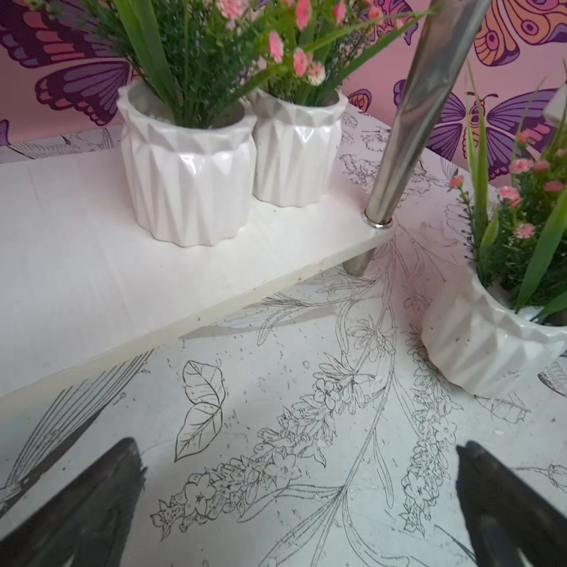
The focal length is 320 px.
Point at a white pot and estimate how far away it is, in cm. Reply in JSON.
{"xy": [190, 170], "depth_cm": 19.3}
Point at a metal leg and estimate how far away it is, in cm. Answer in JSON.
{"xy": [452, 26], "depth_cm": 19.9}
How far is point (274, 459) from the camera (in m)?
0.21
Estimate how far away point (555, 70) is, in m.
0.46
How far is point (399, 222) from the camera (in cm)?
42.4
